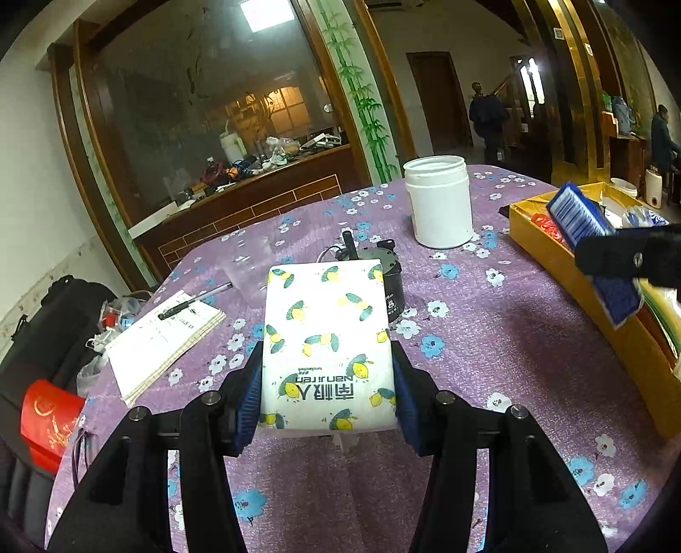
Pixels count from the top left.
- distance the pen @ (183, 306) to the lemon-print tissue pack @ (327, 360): 36.6 centimetres
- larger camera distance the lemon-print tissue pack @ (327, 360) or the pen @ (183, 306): The pen
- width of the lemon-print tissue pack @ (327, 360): 4.9 centimetres
